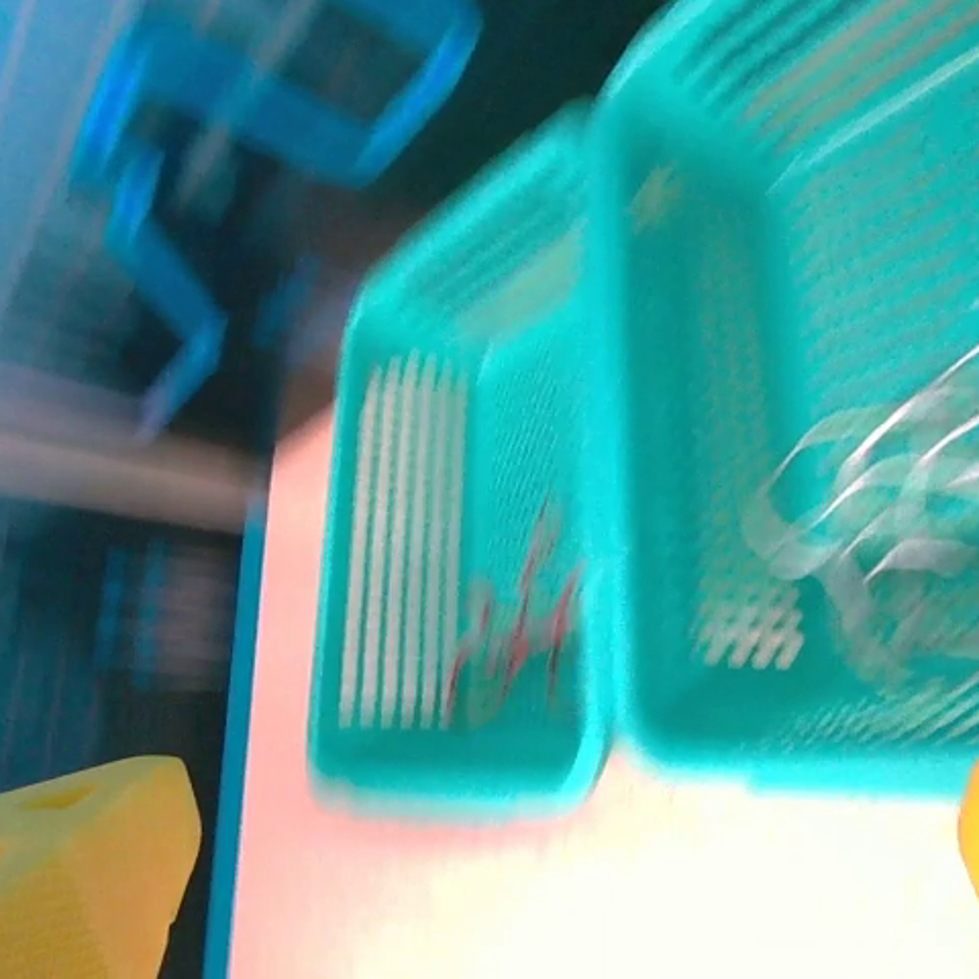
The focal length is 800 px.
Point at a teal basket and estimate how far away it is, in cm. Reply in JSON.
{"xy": [464, 449], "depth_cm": 60.2}
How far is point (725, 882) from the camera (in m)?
0.380
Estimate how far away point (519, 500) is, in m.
0.554
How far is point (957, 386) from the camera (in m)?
0.341
